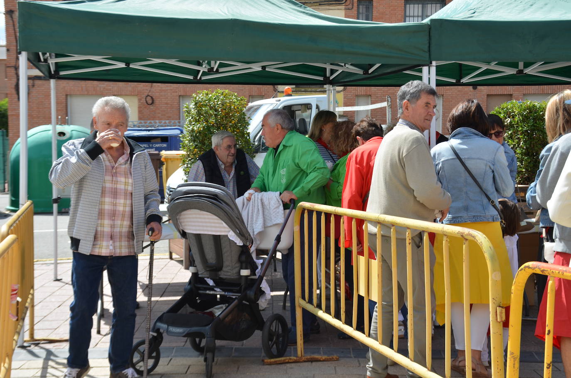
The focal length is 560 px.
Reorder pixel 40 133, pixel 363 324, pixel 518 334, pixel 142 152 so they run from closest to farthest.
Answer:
pixel 518 334 < pixel 142 152 < pixel 363 324 < pixel 40 133

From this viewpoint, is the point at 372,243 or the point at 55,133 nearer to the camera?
the point at 372,243

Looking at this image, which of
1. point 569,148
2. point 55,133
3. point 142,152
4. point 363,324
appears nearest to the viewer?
point 569,148

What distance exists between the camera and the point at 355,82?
23.7 feet

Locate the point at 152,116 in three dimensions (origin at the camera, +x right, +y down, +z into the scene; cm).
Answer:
(-558, -304, 2342)

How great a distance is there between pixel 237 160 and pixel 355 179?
82.8 inches

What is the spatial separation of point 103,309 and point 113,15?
2790 mm

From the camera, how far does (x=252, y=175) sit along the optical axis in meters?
5.87

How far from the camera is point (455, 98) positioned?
74.3 feet

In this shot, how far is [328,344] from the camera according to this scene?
4699 millimetres

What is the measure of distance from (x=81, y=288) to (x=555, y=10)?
438 centimetres

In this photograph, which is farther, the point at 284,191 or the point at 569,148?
the point at 284,191

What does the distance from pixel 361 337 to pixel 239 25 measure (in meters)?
2.49

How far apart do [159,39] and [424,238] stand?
2506 millimetres

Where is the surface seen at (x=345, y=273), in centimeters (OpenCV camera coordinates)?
(59, 84, 554)

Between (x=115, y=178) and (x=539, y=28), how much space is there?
3.44 m

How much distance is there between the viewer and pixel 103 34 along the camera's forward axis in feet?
13.6

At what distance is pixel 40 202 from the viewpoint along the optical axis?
45.3 feet

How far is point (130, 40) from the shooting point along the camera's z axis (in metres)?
4.16

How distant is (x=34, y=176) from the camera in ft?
45.1

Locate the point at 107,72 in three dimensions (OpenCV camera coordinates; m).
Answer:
(-2.21, -1.45, 6.93)

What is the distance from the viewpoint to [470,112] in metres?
3.88

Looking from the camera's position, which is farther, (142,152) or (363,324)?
(363,324)
